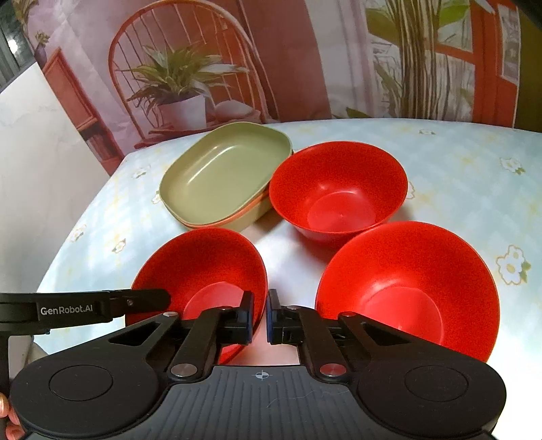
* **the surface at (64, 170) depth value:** 79.6 cm
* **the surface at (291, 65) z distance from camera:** 38.8 cm
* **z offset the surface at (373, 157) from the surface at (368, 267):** 5.1 cm
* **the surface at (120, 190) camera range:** 42.8 cm
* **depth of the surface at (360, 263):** 16.0 cm
